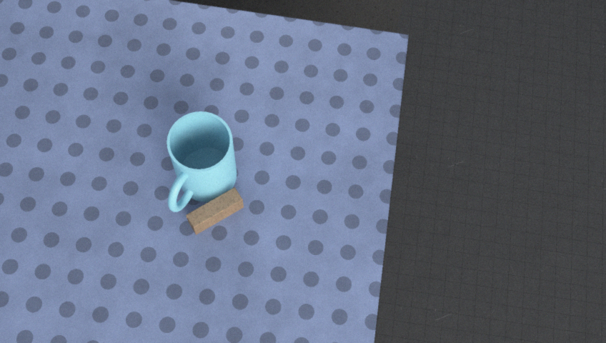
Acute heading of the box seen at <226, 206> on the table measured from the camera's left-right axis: 32°
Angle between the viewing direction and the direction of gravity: 21°
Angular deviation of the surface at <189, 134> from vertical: 0°
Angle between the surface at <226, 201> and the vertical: 90°
